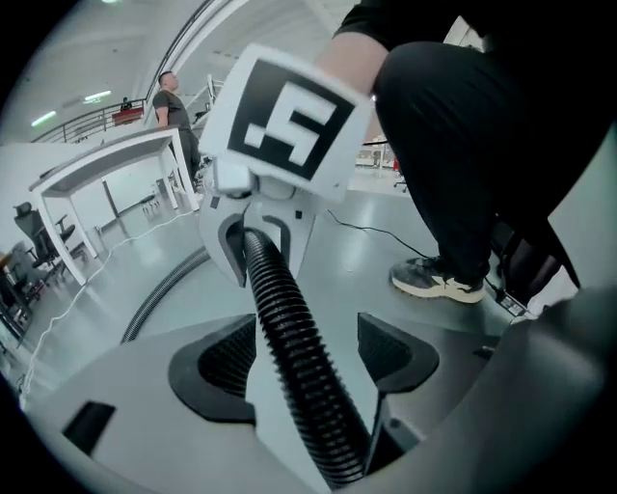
(1) how far apart the spot at column 349, row 365 and the hose at column 288, row 338
Reply in plain English.
Solution: Around 265 millimetres, point to point.
(2) Camera-to-hose at column 288, row 338 range? Reply in plain English.
Solution: About 74 millimetres.
(3) Tell which is farther away: the spot at column 323, row 157 or the spot at column 348, row 203. Reply in plain English.
Solution: The spot at column 348, row 203 sits farther back.
(4) The spot at column 269, row 359 to the spot at column 342, row 240, how far? Reply in plain English.
Solution: It comes to 481 millimetres.
(5) What is the depth value of the spot at column 233, row 295? Reply in plain English.
Solution: Roughly 379 millimetres.
